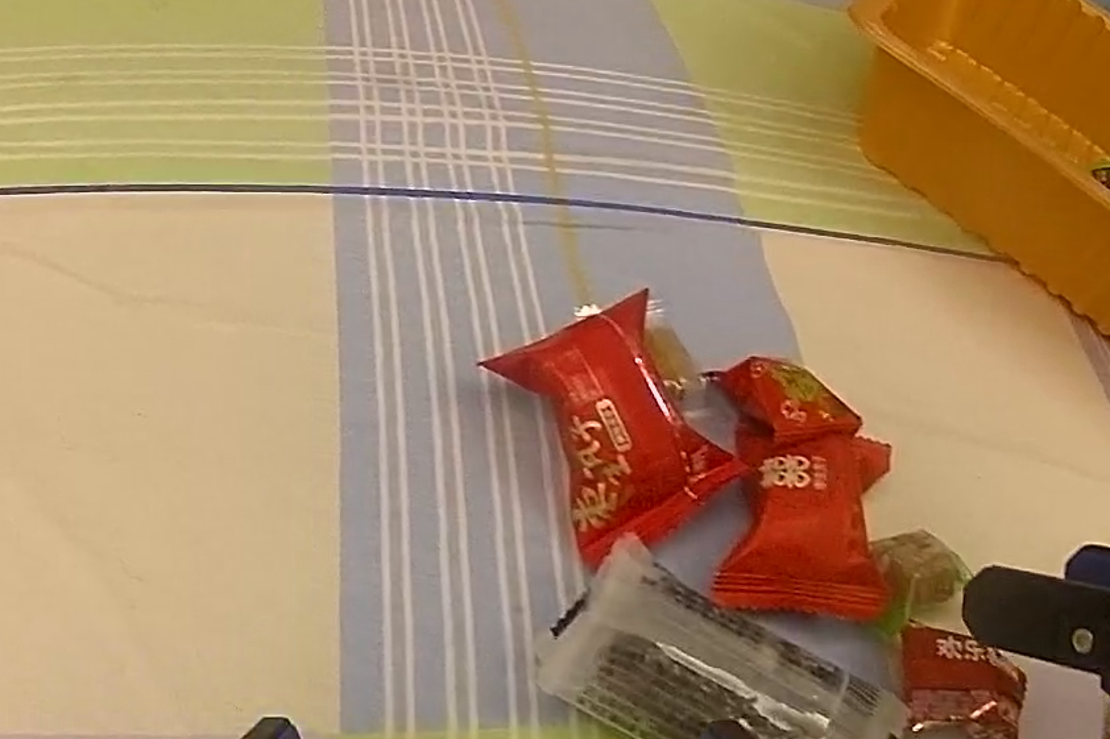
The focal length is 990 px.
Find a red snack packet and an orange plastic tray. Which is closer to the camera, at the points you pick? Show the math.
Red snack packet: at (642, 470), depth ≈ 24.6 cm
Orange plastic tray: at (1007, 84), depth ≈ 44.6 cm
Compare the depths: 24.6 < 44.6
Closer to the camera: red snack packet
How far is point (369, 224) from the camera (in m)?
0.299
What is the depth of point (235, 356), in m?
0.264
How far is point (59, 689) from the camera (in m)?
0.209
